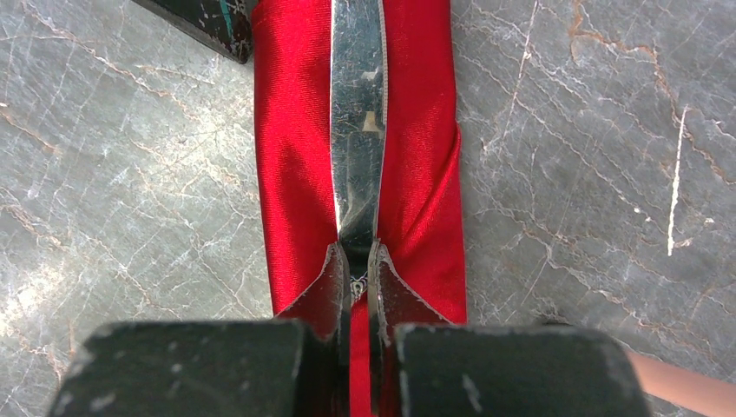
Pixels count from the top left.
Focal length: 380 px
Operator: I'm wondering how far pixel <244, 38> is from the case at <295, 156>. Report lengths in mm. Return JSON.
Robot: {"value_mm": 51}
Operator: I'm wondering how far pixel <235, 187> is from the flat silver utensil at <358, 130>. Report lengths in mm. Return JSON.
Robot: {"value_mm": 75}
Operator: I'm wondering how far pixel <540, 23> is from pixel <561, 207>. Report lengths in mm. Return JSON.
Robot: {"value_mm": 83}
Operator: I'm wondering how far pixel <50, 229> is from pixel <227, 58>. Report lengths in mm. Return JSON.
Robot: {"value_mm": 120}
